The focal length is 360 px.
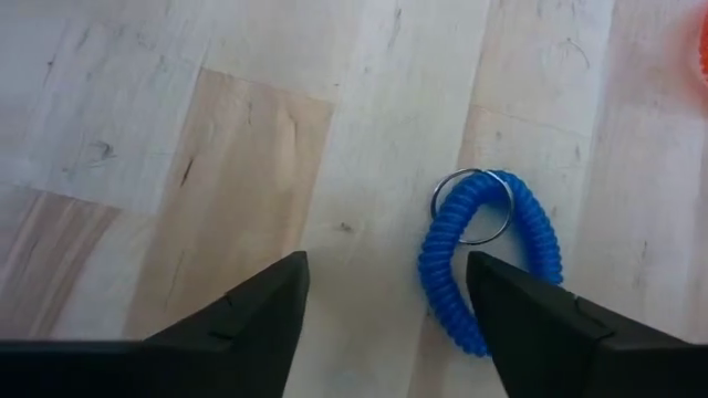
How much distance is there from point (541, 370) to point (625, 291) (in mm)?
76

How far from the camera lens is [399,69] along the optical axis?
0.119 metres

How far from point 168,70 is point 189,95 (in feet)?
0.033

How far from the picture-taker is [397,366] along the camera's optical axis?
0.112 m

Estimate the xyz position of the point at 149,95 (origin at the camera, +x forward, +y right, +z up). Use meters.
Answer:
(0.108, -0.063, 0.032)

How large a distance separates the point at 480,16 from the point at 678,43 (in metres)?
0.078

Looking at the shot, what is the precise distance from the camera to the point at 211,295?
0.106 meters

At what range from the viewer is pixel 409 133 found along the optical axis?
117 mm

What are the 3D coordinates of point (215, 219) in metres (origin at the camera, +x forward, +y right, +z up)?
(0.108, -0.043, -0.005)

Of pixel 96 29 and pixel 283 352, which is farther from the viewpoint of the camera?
pixel 96 29

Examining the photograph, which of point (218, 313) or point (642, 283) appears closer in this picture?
point (218, 313)

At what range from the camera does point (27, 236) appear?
0.331ft

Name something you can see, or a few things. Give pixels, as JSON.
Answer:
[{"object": "blue coil ring", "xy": [441, 249]}]

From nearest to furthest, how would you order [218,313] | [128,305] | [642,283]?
[218,313] < [128,305] < [642,283]

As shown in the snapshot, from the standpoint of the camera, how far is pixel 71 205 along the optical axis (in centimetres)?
10.3

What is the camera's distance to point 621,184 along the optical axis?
126mm

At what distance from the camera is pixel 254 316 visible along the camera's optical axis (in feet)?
0.215

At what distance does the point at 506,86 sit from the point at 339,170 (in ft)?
0.213
